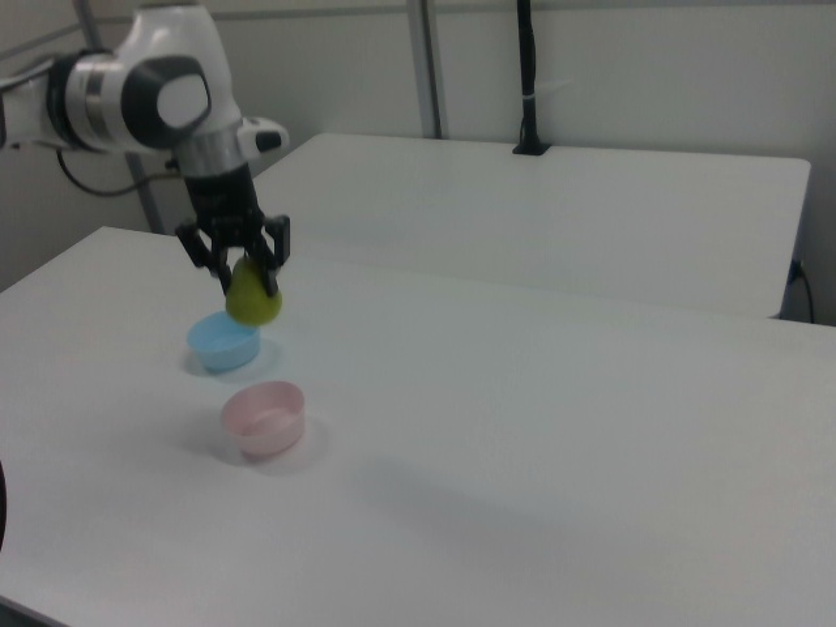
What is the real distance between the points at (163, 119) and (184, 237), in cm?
22.5
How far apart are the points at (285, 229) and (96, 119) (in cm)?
25.7
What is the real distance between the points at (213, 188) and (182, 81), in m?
0.15
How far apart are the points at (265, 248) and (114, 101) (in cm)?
27.9
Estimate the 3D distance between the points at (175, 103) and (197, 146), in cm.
8.9
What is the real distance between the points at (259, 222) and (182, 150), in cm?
12.3
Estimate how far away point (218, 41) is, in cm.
84.5
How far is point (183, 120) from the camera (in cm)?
78.8
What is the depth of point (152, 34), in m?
0.78
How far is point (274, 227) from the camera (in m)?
0.94
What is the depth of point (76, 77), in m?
0.77
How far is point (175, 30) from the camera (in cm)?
79.5
